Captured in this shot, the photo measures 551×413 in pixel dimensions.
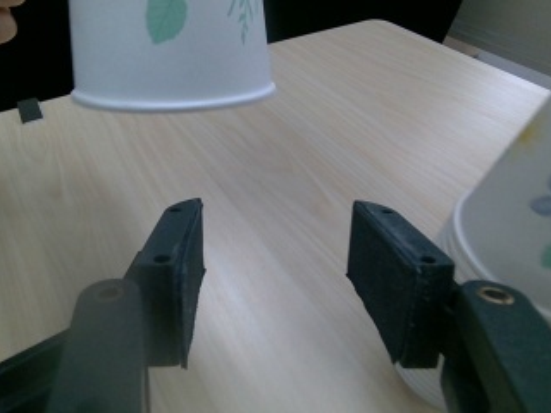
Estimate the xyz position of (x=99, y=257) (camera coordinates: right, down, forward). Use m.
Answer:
(-0.125, 0.036, 0.255)

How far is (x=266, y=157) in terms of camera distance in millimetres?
344

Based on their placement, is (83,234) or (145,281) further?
(83,234)

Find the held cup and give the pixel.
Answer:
(173, 52)

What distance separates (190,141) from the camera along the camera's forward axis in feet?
1.160

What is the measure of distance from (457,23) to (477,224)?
1.737 metres

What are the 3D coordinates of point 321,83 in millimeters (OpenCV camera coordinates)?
(52, -144, 444)

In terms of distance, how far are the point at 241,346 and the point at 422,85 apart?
375 mm

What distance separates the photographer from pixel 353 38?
54.2cm

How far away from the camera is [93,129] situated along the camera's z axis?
14.21 inches

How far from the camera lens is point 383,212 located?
97 millimetres

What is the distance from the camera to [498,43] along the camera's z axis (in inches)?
59.29

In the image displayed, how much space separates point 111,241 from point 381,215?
0.226 m

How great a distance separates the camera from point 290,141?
1.183ft

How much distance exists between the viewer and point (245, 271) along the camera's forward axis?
0.838 ft

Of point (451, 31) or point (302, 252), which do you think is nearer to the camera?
point (302, 252)

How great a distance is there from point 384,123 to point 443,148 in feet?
0.202

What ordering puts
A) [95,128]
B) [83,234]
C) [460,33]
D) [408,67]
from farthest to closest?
[460,33], [408,67], [95,128], [83,234]
